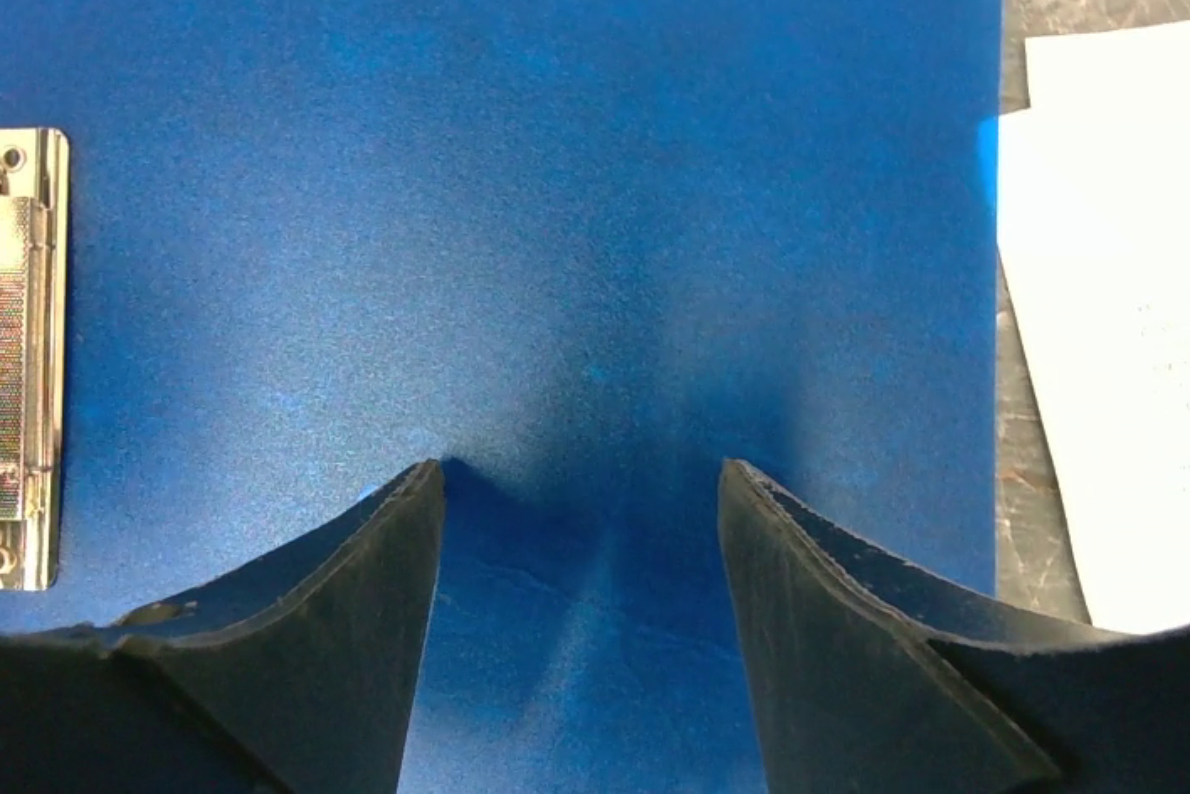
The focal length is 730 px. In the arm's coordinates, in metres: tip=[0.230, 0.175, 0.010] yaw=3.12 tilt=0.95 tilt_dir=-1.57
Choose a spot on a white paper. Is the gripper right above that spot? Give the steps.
White paper: at (1135, 192)
Going straight down, the gripper lands at: (580, 474)
Error right in the picture: about 0.120 m
Error up in the picture: about 0.060 m
Picture right, in the arm's axes = (cos(yaw), sin(yaw)) = (cos(3.12), sin(3.12)) = (-1.000, 0.022)
Picture up, in the arm's axes = (-sin(yaw), cos(yaw)) = (-0.022, -1.000)
Move = error right * picture right + error up * picture up = 0.120 * (-1.000, 0.022) + 0.060 * (-0.022, -1.000) = (-0.121, -0.057) m
Target = tip + move = (0.230, 0.175) + (-0.121, -0.057) = (0.109, 0.118) m
Distance to move = sqrt((-0.121)^2 + (-0.057)^2) = 0.134 m
Lined up (within 0.02 m)? 0.134 >= 0.02, so no
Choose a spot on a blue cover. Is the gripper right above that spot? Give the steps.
Blue cover: at (555, 238)
Going straight down, the gripper lands at: (580, 474)
Error right in the picture: about -0.005 m
Error up in the picture: about 0.051 m
Picture right, in the arm's axes = (cos(yaw), sin(yaw)) = (cos(3.12), sin(3.12)) = (-1.000, 0.022)
Picture up, in the arm's axes = (-sin(yaw), cos(yaw)) = (-0.022, -1.000)
Move = error right * picture right + error up * picture up = -0.005 * (-1.000, 0.022) + 0.051 * (-0.022, -1.000) = (0.004, -0.051) m
Target = tip + move = (0.230, 0.175) + (0.004, -0.051) = (0.234, 0.124) m
Distance to move = sqrt(0.004^2 + (-0.051)^2) = 0.051 m
Lined up (within 0.02 m)? 0.051 >= 0.02, so no
